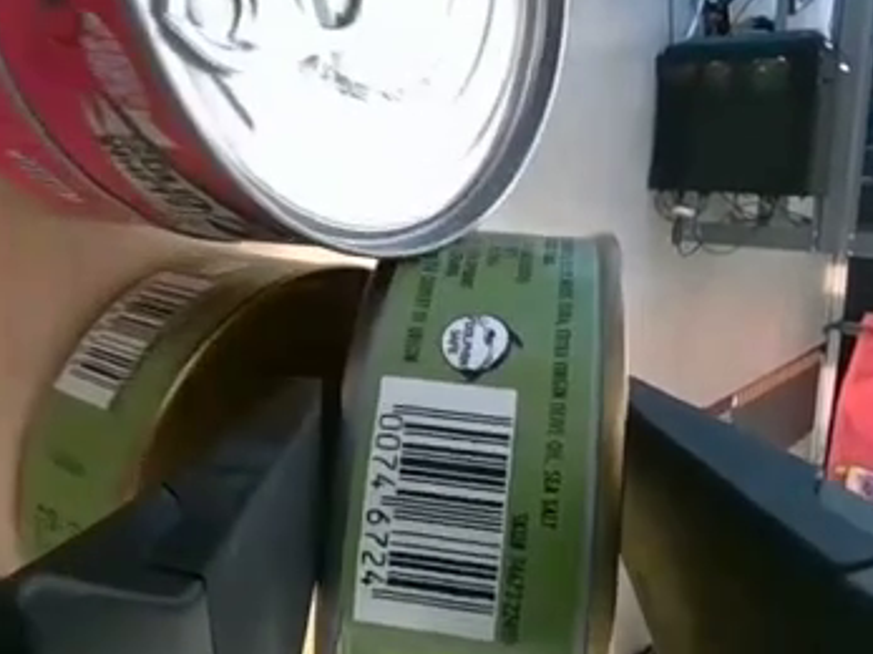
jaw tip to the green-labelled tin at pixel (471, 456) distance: 0.02 meters.
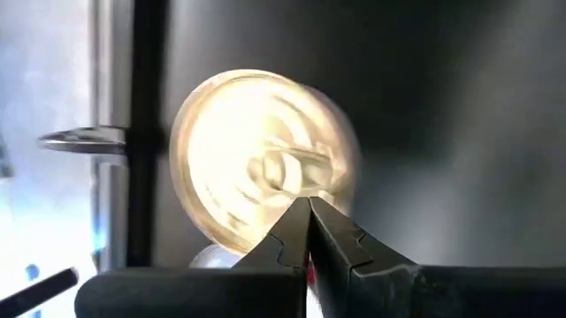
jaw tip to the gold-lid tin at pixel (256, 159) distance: 0.03 meters.
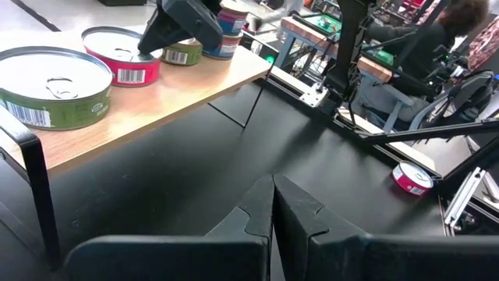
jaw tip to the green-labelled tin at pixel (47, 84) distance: 0.20 meters.
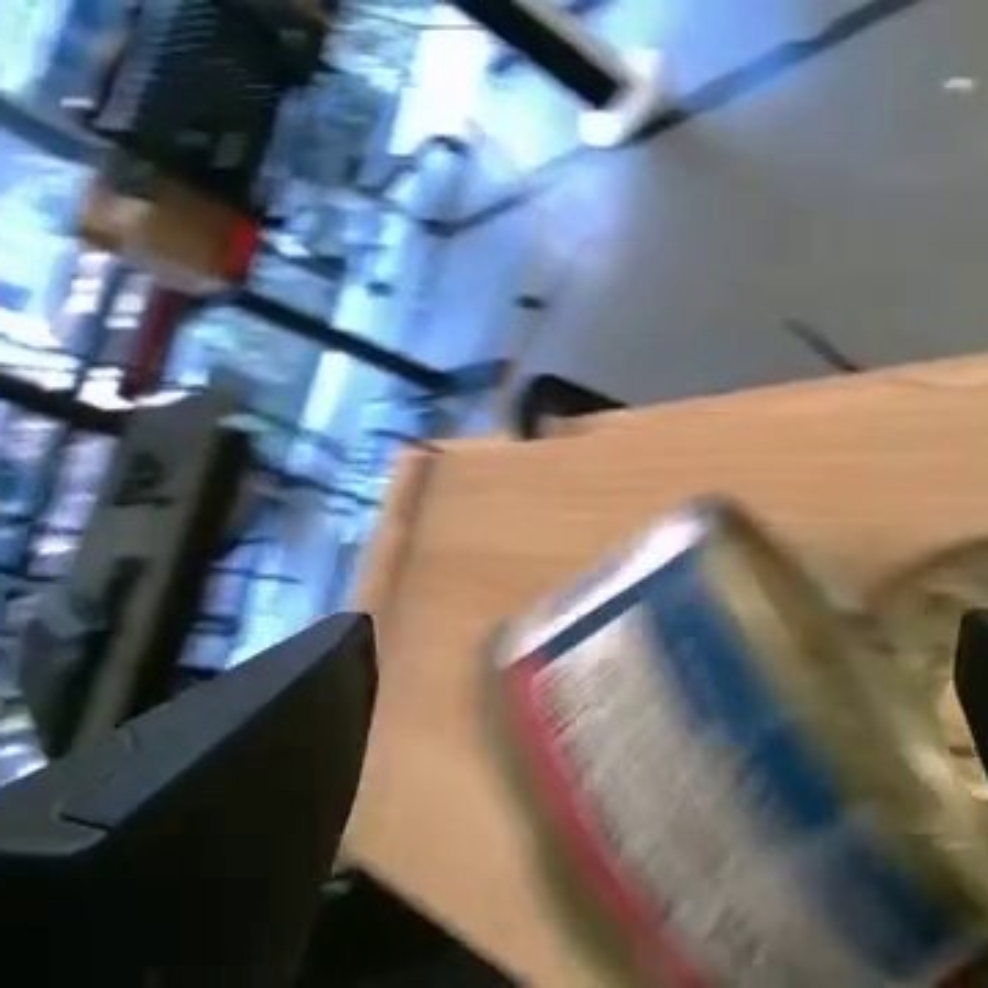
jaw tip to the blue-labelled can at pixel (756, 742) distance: 0.05 meters.
